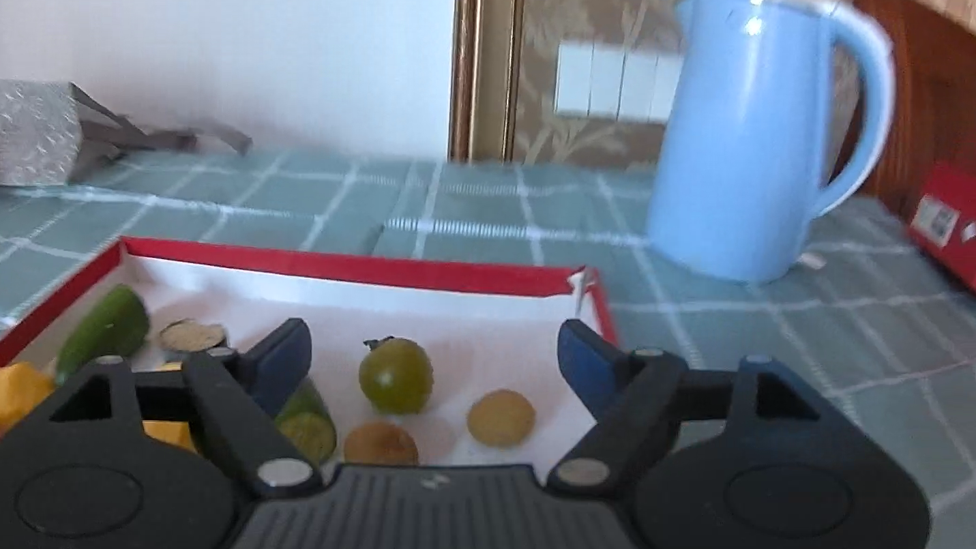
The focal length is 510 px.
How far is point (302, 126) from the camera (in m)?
0.770
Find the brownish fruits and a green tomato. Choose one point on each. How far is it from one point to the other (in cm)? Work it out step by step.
Brownish fruits: pixel (502, 418), depth ≈ 20.7 cm
Green tomato: pixel (396, 376), depth ≈ 22.2 cm
Gap across the image ≈ 4.9 cm
Depth gap = 22.2 - 20.7 = 1.5 cm
Distance = sqrt(gap across the image^2 + depth gap^2) = sqrt(4.9^2 + 1.5^2) = 5.1 cm
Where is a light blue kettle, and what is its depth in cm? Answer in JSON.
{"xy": [751, 140], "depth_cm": 34.0}
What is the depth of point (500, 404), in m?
0.210
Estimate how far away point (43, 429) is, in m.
0.053
